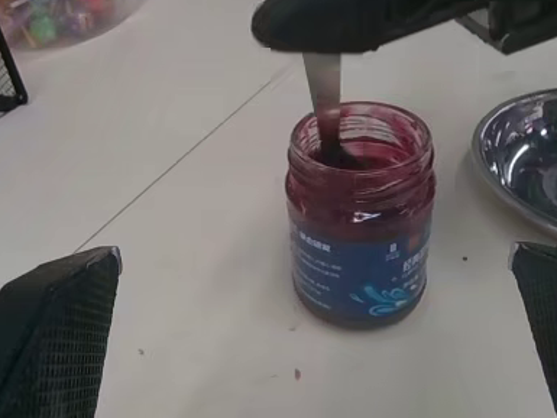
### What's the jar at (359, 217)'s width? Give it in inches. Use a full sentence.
The breadth of the jar at (359, 217) is about 2.0 inches.

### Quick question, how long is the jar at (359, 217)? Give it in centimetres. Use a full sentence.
The maximum extent of the jar at (359, 217) is roughly 8.7 centimetres.

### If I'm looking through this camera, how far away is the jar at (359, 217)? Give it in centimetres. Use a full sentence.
The jar at (359, 217) lies at roughly 19.7 centimetres from the camera.

